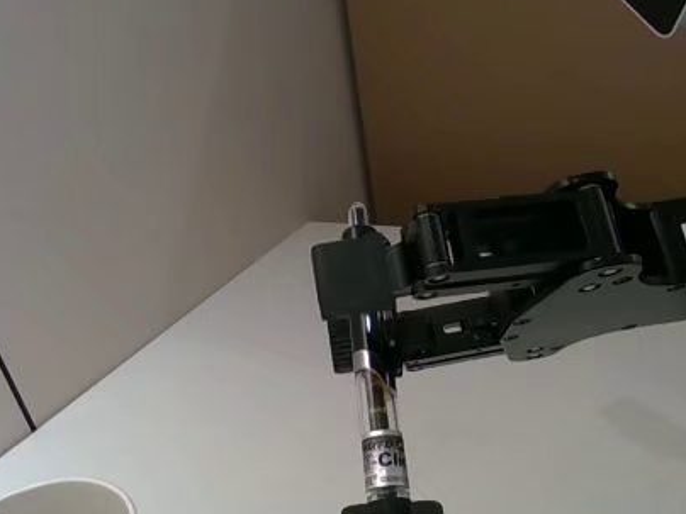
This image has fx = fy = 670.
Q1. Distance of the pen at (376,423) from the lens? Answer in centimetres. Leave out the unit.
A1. 17.1

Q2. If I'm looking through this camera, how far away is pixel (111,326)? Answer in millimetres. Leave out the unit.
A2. 603

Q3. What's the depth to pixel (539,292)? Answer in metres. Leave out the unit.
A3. 0.170

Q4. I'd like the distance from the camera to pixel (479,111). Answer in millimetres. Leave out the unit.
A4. 848

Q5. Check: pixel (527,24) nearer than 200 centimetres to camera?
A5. Yes

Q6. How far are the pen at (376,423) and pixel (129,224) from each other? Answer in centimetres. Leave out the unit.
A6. 49.2

